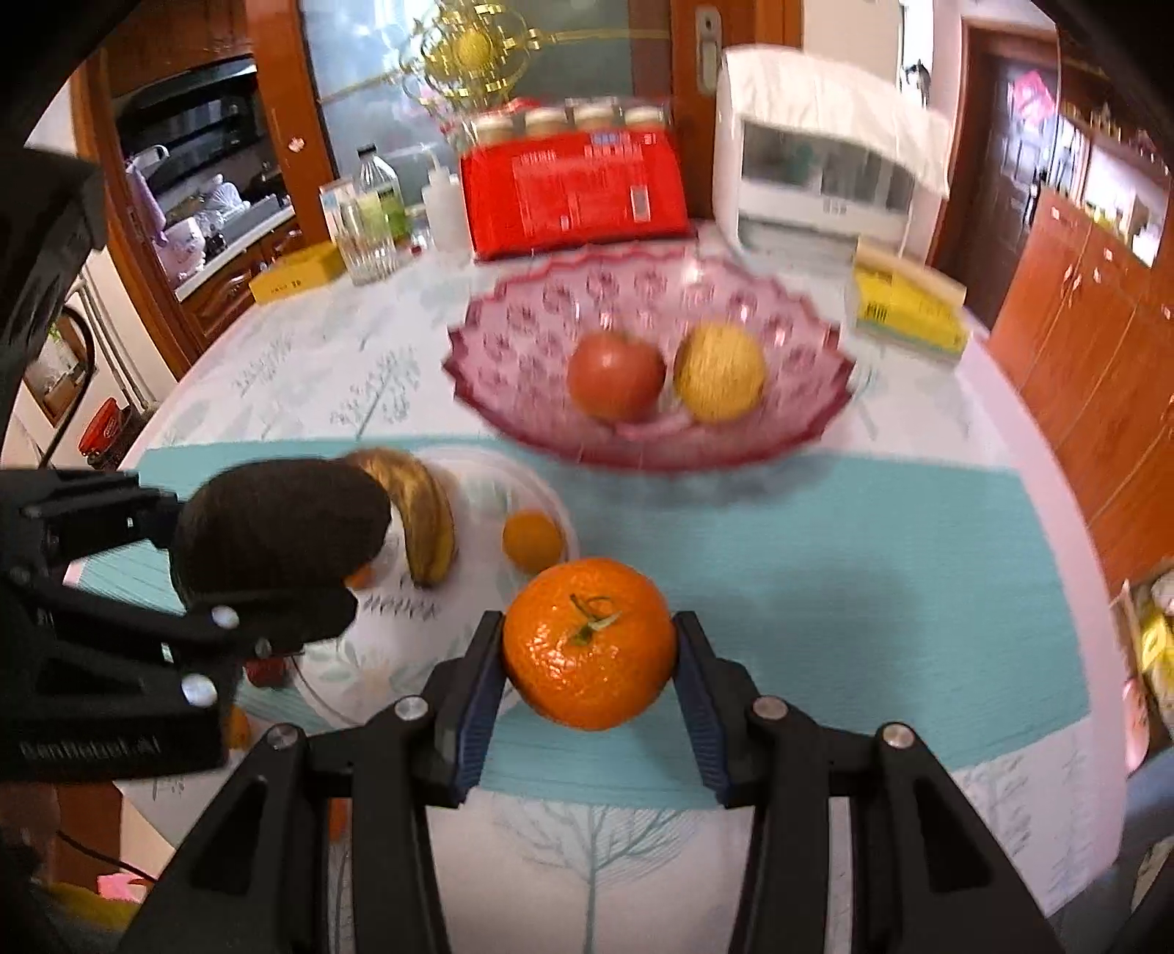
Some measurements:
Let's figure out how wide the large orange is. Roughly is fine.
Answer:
Approx. 4 cm
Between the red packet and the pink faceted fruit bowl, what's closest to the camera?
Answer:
The pink faceted fruit bowl
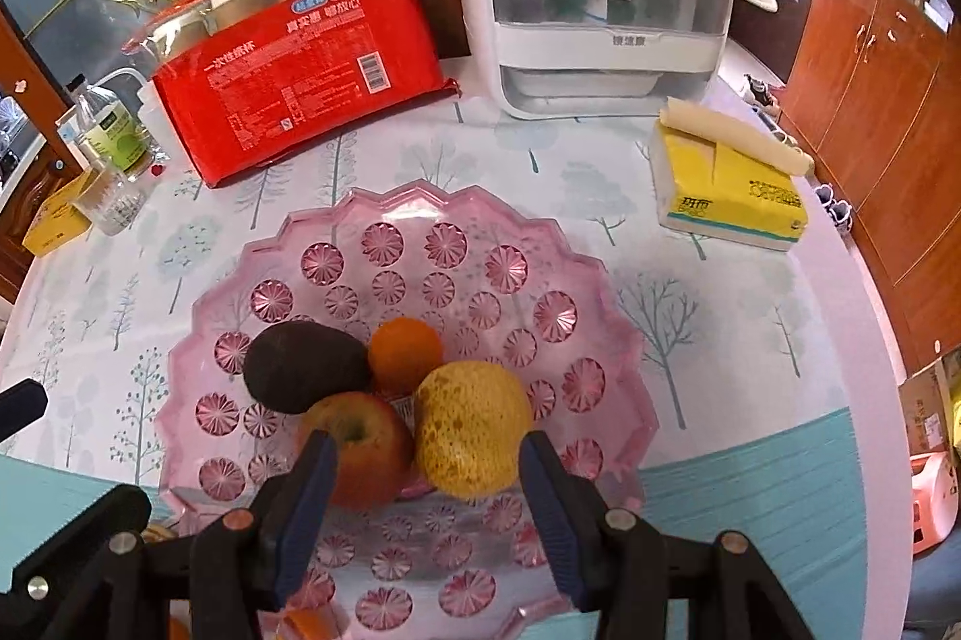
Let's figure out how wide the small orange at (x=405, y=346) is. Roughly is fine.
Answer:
Approx. 4 cm
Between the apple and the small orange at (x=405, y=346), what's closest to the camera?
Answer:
The apple
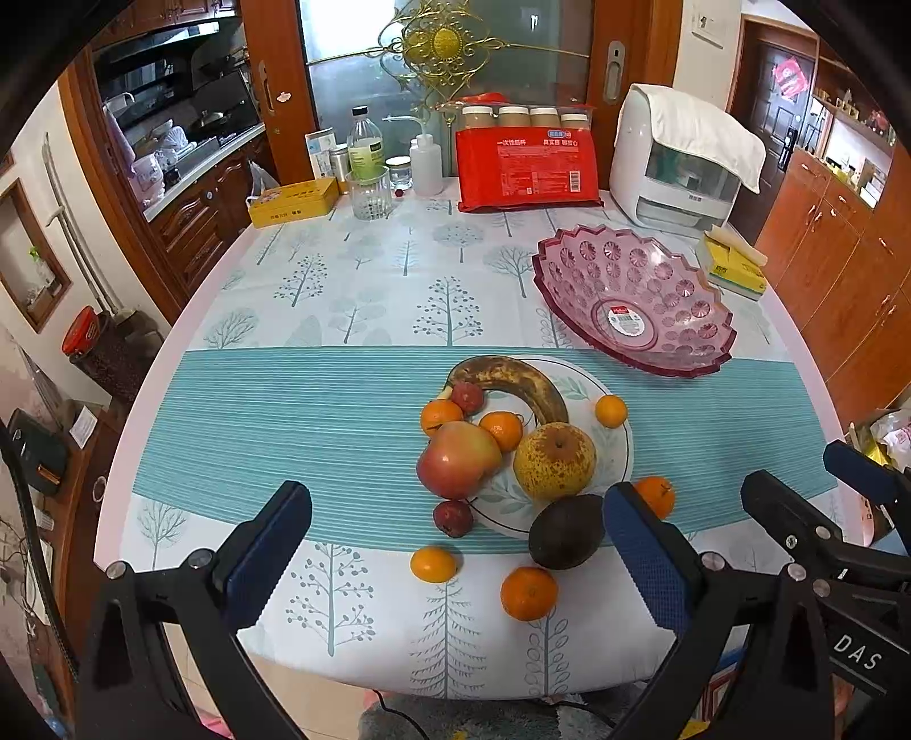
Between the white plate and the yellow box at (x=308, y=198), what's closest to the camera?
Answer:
The white plate
